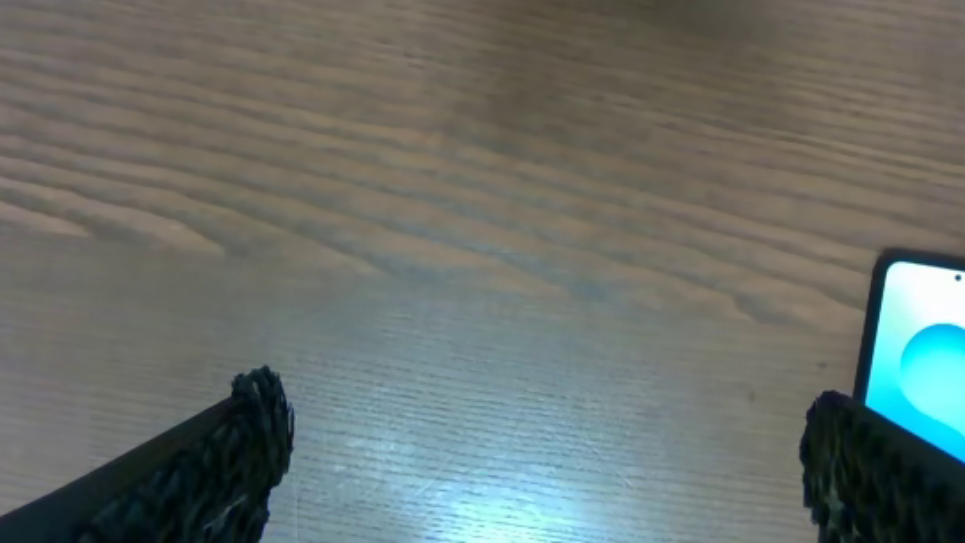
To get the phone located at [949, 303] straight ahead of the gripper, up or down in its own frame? down
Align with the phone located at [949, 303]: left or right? right
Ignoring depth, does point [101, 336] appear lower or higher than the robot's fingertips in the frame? higher
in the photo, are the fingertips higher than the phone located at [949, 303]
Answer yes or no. no
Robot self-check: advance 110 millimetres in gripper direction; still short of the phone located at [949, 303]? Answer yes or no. yes
